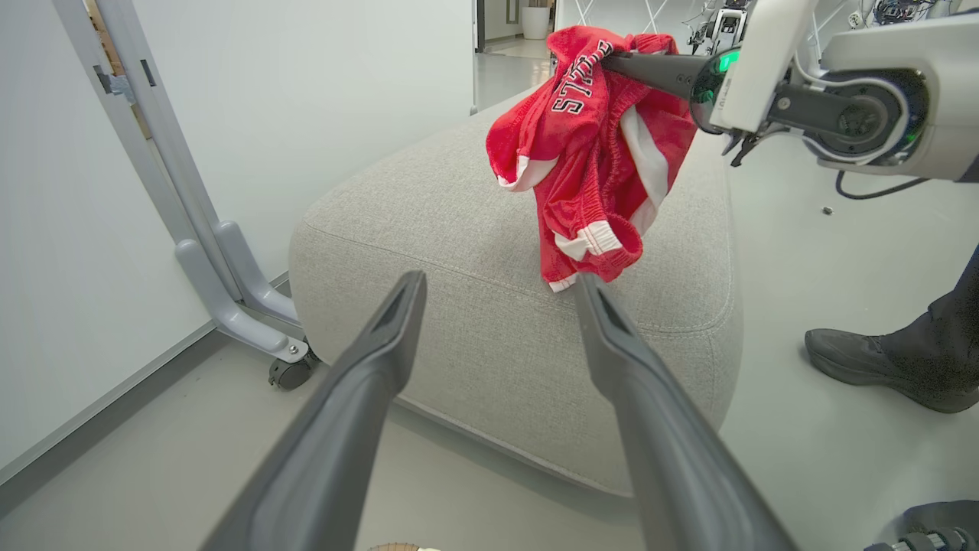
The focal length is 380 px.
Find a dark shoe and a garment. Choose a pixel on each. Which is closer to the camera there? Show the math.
Dark shoe: pixel (847, 357), depth ≈ 67.7 cm
Garment: pixel (590, 142), depth ≈ 28.5 cm
Depths: 28.5 < 67.7
Closer to the camera: garment
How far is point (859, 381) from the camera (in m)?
0.670
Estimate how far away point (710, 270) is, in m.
0.378
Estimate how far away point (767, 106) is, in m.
0.218
